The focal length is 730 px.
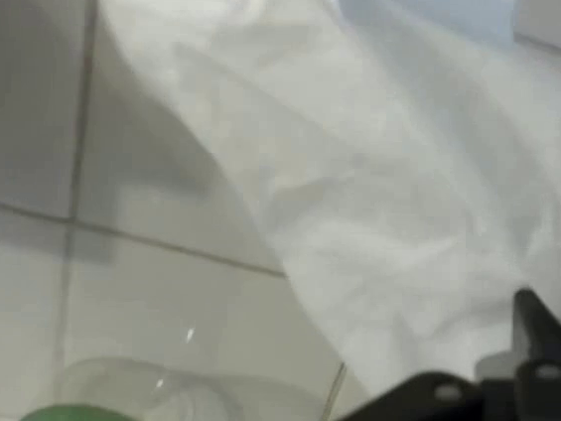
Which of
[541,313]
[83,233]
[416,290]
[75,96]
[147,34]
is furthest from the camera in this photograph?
[83,233]

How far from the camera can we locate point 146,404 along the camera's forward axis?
12.40 inches

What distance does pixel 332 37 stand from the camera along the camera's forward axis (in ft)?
0.639

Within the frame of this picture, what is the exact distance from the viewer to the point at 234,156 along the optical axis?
0.718 feet

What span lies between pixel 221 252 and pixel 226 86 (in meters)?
0.078

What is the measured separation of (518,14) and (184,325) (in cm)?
17.1

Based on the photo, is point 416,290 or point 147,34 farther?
point 147,34

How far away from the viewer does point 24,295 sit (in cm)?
29.7

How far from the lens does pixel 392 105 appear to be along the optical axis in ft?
0.599

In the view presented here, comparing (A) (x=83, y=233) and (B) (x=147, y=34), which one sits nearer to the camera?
(B) (x=147, y=34)

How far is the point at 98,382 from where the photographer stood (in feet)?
1.014

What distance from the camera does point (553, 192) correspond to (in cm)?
15.9

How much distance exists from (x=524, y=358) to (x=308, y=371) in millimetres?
173

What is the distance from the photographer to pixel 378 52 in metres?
0.187

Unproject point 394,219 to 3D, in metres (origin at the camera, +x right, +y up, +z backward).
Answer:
(0.030, -0.002, -0.188)

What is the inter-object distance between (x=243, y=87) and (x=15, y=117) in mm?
87

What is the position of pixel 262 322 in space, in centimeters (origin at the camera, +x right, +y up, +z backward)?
(-0.7, -4.4, -29.0)

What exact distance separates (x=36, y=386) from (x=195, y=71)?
0.565 feet

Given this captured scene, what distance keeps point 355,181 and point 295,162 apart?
0.81 inches

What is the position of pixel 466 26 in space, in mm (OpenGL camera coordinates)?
(56, 56, -217)

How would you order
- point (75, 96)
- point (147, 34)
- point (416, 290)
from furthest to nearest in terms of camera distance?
1. point (75, 96)
2. point (147, 34)
3. point (416, 290)

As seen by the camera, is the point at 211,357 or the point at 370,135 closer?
the point at 370,135

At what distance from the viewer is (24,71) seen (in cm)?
24.9
